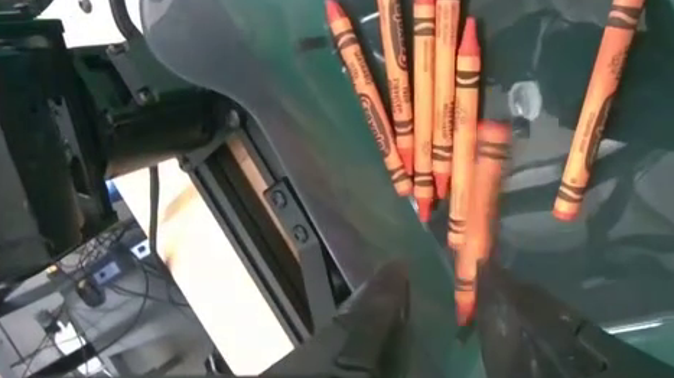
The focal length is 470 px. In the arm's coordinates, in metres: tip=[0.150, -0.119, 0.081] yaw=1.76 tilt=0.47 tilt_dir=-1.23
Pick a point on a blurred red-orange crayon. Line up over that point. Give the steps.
Blurred red-orange crayon: pixel (485, 201)
Where the gripper would land: (530, 164)
Gap right in the image ≈ -0.017 m
Gap up in the image ≈ -0.019 m
Image right, in the arm's axes = (cos(yaw), sin(yaw)) = (cos(1.76), sin(1.76)) = (-0.188, 0.982)
Image up, in the arm's axes = (-sin(yaw), cos(yaw)) = (-0.982, -0.188)
Move = gap right × image right + gap up × image up = -0.017 × (-0.188, 0.982) + (-0.019) × (-0.982, -0.188) = (0.022, -0.013) m
New position = tip + move = (0.150, -0.119) + (0.022, -0.013) = (0.172, -0.132) m
Length of the move = √(0.022² + (-0.013)²) = 0.026 m
Lined up before the move (within 0.02 m)? 0.026 ≥ 0.02, so no
